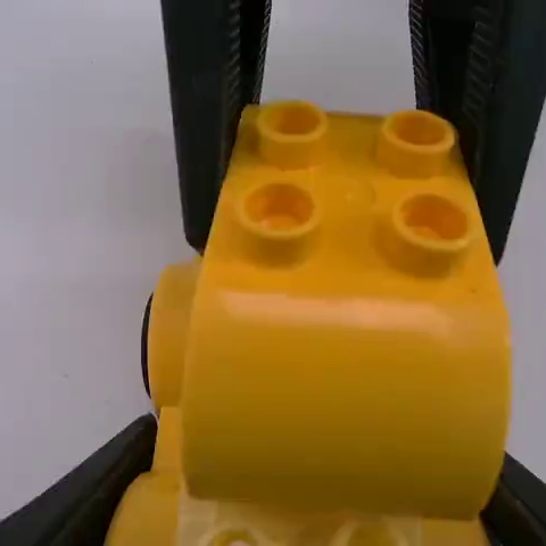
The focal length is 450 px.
The lateral offset of the curved yellow block located at (342, 398) from the gripper fingertips is 4 mm to the right.
The z-distance from the camera to the curved yellow block located at (342, 398) is 47 mm.
